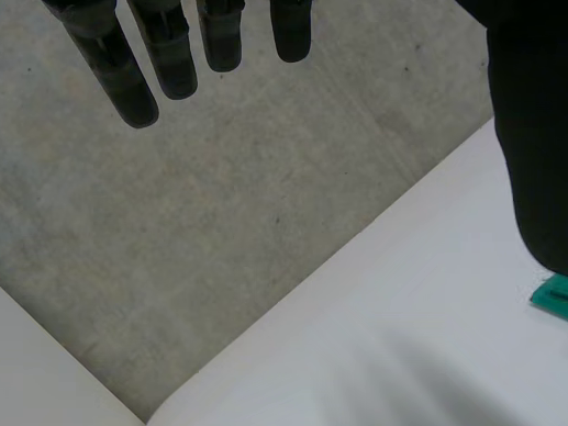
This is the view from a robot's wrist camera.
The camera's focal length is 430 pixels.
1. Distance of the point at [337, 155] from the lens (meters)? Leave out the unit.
0.669
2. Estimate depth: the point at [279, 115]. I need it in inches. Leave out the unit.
25.7
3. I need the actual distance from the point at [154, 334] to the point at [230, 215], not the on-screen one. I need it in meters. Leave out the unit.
0.214
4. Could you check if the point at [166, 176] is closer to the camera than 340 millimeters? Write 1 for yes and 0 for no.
0
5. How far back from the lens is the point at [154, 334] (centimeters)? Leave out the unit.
66.1
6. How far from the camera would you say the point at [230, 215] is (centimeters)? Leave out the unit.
65.8
